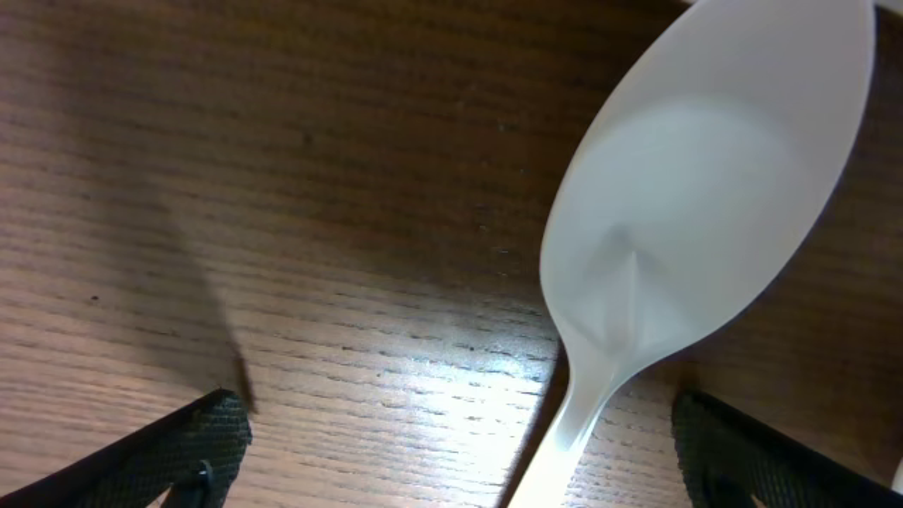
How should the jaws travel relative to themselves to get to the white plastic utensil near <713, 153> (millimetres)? 40 millimeters right, 56 millimeters up, 1 millimeter back.
